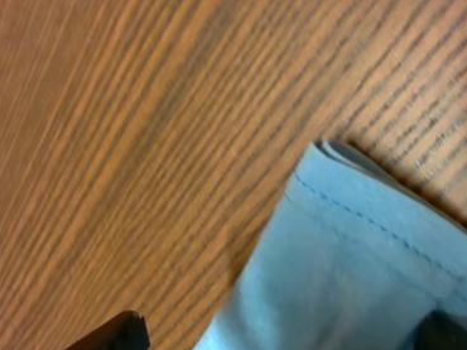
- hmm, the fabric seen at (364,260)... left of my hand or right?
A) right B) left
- A) right
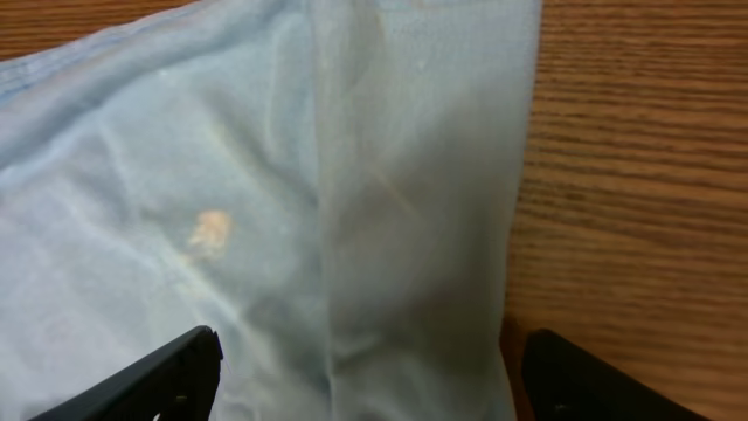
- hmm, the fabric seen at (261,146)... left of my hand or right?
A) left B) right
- A) left
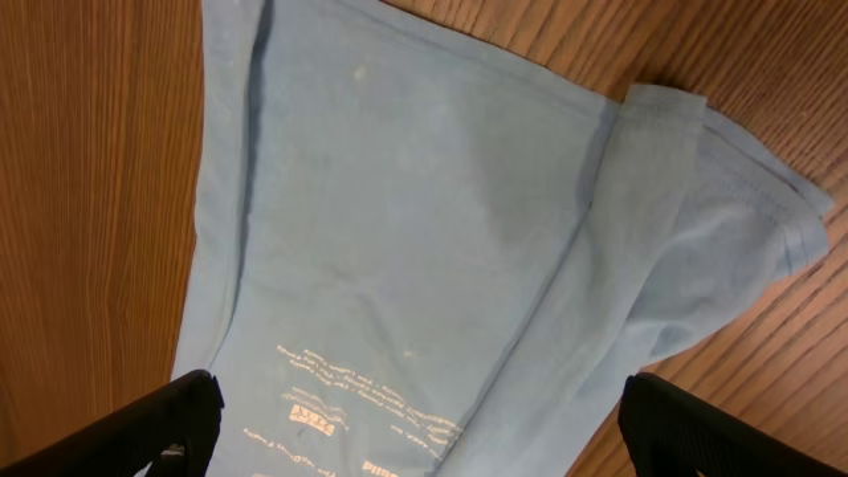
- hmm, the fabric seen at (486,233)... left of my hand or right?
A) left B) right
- B) right
